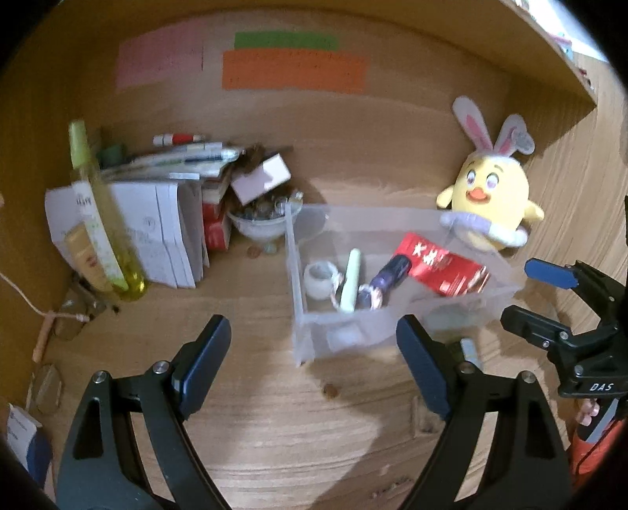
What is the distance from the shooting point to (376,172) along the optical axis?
38.8 centimetres

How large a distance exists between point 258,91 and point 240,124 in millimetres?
56

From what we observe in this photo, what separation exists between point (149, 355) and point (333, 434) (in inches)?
7.49

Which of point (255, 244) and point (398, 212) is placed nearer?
point (398, 212)

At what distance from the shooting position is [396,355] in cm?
21.7

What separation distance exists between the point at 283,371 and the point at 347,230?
18.9 centimetres

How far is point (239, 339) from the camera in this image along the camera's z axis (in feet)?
0.72

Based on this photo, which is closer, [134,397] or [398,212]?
[134,397]

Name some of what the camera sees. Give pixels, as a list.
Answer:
- yellow bottle (98, 212)

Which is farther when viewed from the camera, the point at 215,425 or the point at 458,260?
the point at 458,260

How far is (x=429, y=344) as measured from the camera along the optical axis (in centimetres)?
8.4

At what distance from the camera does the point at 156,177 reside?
0.654 feet

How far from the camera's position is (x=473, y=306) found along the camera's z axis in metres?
0.20

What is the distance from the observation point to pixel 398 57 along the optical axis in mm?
263

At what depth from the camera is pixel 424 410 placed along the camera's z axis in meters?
0.17

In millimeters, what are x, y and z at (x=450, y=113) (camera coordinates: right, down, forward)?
(244, -250, 327)

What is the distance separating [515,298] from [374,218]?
0.890ft

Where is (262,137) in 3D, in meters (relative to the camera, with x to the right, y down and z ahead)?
(-0.075, -0.172, 0.323)
